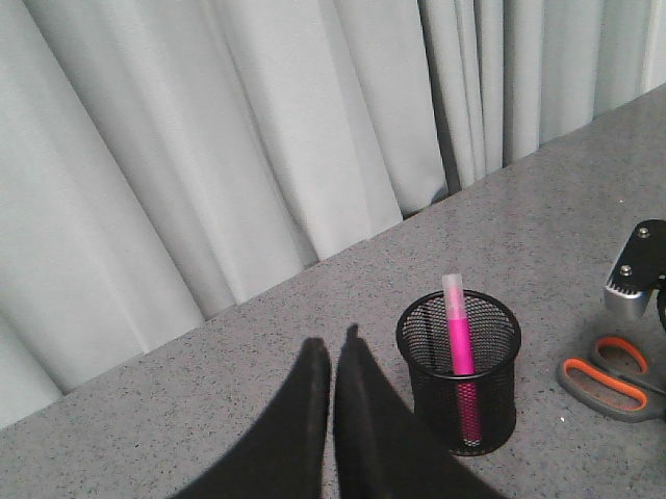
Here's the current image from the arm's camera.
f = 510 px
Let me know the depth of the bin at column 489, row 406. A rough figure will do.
about 37 centimetres
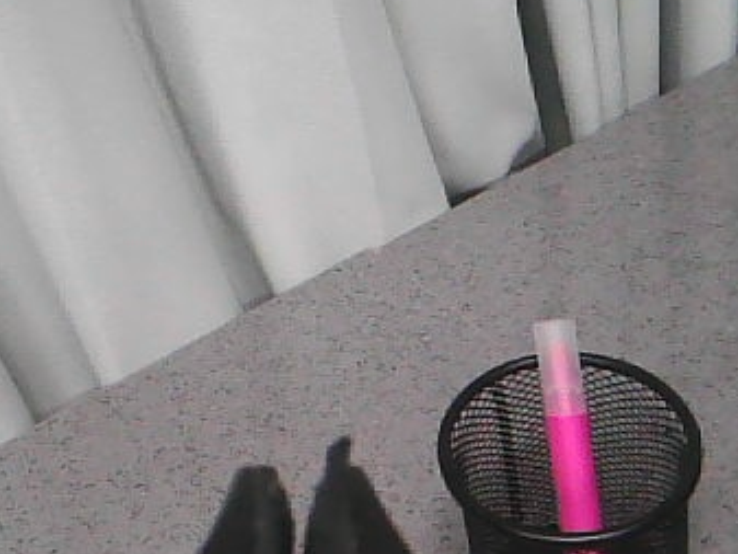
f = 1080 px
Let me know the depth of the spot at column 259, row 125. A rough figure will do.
about 58 centimetres
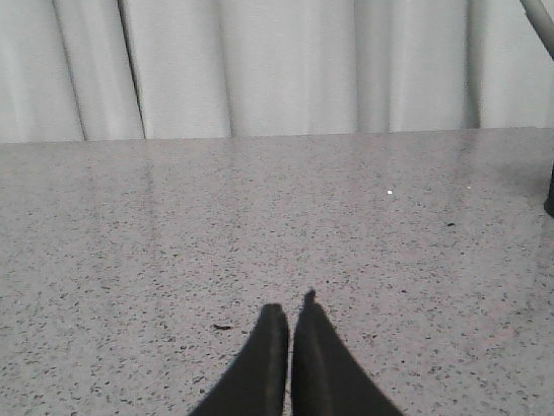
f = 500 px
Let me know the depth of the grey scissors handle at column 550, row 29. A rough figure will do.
about 34 centimetres
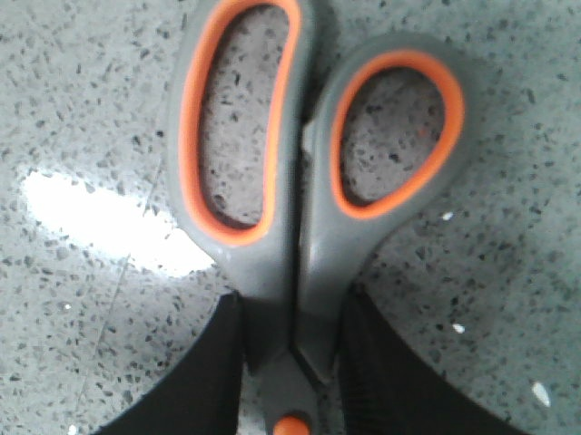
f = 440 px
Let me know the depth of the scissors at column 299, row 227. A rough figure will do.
about 12 centimetres
